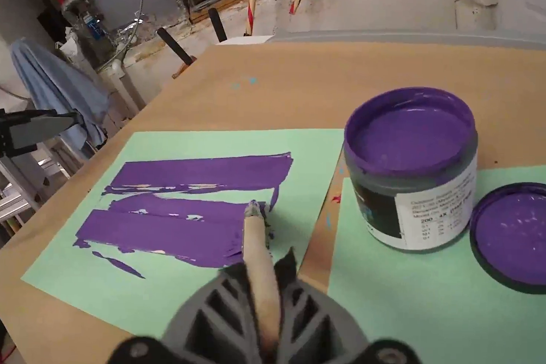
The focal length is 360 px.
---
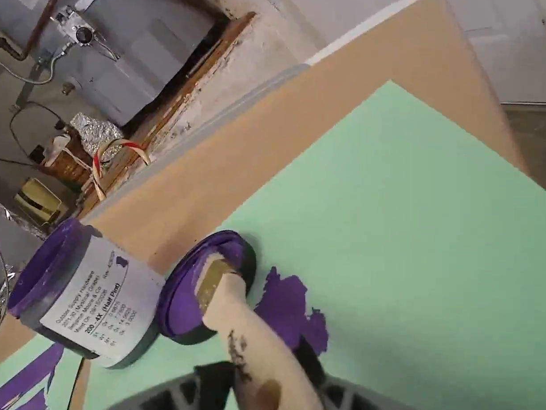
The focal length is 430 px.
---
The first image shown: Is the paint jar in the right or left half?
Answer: Right
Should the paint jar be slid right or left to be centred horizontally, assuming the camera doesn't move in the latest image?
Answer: Right
